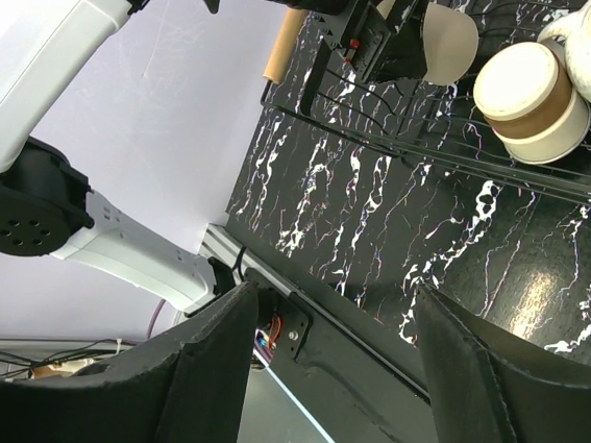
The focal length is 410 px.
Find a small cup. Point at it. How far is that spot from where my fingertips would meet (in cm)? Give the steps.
Where the fingertips would meet: pixel (332, 292), depth ≈ 14.9 cm
Small cup: pixel (526, 98), depth ≈ 31.0 cm
Forward = object depth − fingertip depth = 31.0 − 14.9 = 16.1 cm
Right of the fingertips ≈ 14.7 cm
Down from the fingertips ≈ -12.7 cm
Distance = √(forward² + right² + down²) = √(16.1² + 14.7² + (-12.7)²) = 25.2 cm
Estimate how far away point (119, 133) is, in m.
0.719
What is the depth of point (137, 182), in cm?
76.6
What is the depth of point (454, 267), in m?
0.448
